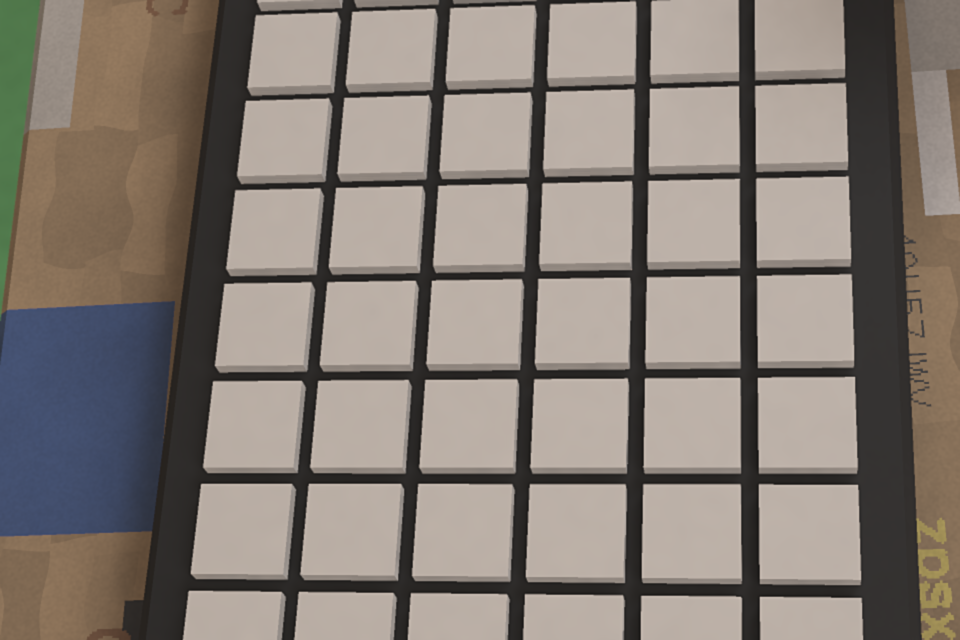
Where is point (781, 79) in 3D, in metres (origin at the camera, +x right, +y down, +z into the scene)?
(0.055, -0.044, 0.346)

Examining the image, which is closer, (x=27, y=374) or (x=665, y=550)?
(x=665, y=550)

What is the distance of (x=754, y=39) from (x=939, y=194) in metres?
0.044

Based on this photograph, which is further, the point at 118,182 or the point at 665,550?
the point at 118,182

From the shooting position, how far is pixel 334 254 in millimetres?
341

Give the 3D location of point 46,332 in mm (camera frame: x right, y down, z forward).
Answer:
(-83, 2, 362)

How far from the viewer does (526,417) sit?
0.326m

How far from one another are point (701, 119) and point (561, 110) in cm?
2.6

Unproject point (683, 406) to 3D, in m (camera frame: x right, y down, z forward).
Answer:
(0.034, 0.015, 0.319)

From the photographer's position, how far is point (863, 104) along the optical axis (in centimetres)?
34.1

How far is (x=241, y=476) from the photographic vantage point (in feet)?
1.079

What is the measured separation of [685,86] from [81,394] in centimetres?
12.6

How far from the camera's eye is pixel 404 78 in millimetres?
354

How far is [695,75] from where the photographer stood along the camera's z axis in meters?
0.346

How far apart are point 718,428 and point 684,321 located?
2.0cm

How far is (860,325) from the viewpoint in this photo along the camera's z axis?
324mm

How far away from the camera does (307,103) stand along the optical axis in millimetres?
355

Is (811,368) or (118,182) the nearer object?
(811,368)

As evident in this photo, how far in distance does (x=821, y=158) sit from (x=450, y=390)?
3.05 inches

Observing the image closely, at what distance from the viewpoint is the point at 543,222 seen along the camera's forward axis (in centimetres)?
33.7

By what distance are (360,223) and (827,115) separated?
86 mm
